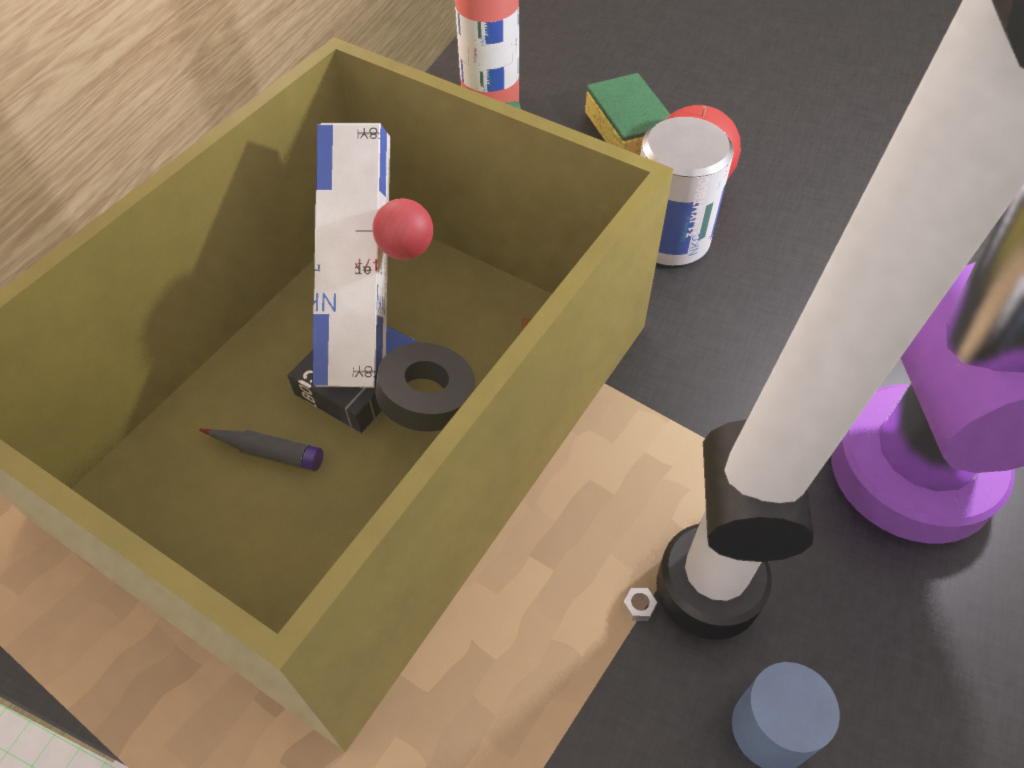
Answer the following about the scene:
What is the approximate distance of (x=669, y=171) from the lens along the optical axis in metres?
0.566

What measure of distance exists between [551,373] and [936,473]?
270 mm

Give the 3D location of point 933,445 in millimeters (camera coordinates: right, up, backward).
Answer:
(275, -40, -541)

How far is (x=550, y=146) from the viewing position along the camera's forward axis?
600 millimetres

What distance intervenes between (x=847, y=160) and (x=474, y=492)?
1.842 ft

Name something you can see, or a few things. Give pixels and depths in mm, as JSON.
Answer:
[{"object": "ball", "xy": [402, 229], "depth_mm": 570}, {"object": "sponge", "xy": [624, 110], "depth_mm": 824}]

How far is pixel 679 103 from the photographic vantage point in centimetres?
88.4

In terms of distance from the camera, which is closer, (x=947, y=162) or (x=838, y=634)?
(x=947, y=162)

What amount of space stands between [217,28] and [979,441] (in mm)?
961

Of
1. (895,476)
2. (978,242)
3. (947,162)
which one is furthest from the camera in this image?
(895,476)

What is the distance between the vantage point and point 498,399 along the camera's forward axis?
46.7cm

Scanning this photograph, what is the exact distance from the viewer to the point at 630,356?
2.258 ft

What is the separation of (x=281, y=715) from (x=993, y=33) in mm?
509

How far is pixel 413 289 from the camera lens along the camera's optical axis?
72.9 cm

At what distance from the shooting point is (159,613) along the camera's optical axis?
551mm

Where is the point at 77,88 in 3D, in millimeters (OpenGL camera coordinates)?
(-454, 309, -868)

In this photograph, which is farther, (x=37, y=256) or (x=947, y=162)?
(x=37, y=256)

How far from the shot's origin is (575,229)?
0.649 meters
